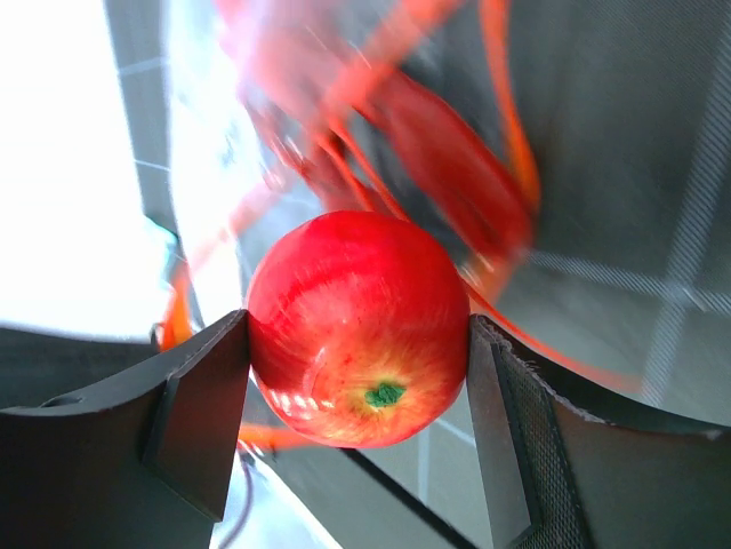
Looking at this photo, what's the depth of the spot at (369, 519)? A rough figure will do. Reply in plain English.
Somewhere near 34 cm.
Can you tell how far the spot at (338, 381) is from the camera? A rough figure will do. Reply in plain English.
Approximately 12 cm.
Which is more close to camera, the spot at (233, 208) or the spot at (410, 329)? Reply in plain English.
The spot at (410, 329).
